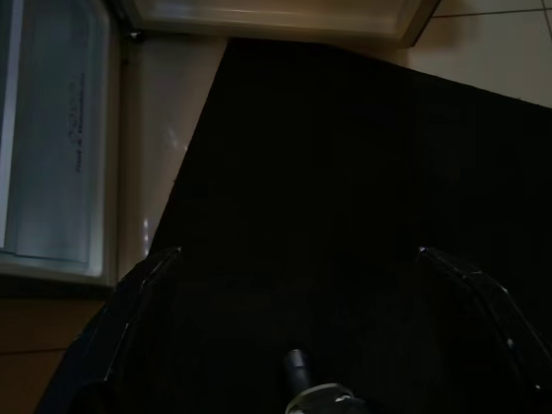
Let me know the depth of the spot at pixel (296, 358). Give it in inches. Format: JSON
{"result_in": 25.0}
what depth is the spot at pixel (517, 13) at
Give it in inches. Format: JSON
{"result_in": 33.3}
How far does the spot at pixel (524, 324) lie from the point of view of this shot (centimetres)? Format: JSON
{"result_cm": 7.3}
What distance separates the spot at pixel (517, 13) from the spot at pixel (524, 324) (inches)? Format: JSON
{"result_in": 39.5}
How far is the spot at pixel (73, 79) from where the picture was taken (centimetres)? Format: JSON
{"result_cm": 60.2}
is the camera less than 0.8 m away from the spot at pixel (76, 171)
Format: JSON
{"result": true}
